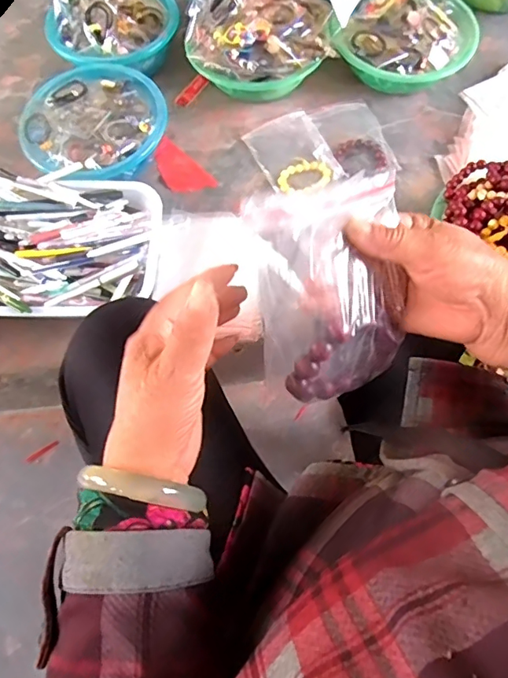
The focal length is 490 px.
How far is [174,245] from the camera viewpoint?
70.3 centimetres

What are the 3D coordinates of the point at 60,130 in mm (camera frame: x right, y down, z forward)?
(-295, -317, 751)

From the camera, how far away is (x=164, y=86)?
2.994 ft

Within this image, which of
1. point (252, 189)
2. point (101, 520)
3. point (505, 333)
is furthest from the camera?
point (252, 189)

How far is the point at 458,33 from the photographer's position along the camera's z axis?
0.832 m

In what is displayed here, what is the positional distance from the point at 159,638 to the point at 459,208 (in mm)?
616

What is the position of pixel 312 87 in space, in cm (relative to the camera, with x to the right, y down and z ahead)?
(10.2, -43.7, 85.9)

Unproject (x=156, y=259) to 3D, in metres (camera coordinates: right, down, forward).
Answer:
(-0.134, -0.109, 0.680)

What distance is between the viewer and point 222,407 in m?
0.467

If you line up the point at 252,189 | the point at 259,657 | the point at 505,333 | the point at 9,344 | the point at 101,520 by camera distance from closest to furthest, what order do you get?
the point at 259,657 → the point at 101,520 → the point at 505,333 → the point at 9,344 → the point at 252,189

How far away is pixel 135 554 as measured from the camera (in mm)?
253

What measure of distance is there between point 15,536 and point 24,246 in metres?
0.447

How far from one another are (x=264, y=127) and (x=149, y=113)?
188mm

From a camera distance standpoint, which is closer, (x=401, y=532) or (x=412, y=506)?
(x=401, y=532)

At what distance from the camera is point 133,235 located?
0.666m

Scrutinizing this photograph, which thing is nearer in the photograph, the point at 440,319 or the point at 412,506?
the point at 412,506

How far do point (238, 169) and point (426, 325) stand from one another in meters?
0.564

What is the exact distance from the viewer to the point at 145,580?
9.83 inches

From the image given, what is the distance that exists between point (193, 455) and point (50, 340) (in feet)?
1.501

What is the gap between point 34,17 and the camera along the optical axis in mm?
964

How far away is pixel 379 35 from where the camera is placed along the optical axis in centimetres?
83.2

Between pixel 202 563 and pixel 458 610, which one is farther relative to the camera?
pixel 202 563

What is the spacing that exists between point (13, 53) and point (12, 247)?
0.521 m
